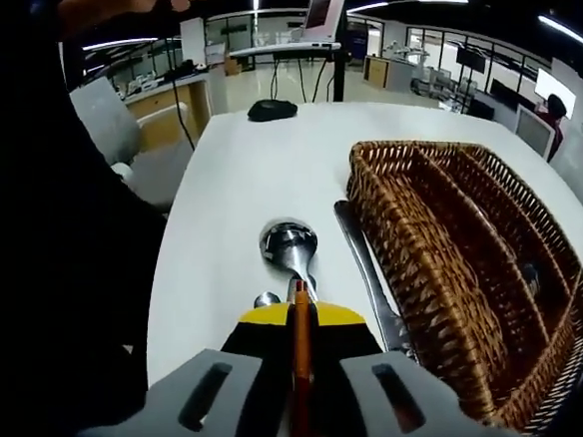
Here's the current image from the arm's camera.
the spoon seen at x=290, y=247 distance from lens:
0.167 m
distance from camera to the knife seen at x=368, y=280:
0.151 m
the spot at pixel x=235, y=238 to the spoon seen at x=290, y=247 dist:
0.055 m
lens-to-spot at pixel x=273, y=317 distance:
0.095 m
depth to the spot at pixel x=235, y=238:
0.188 m
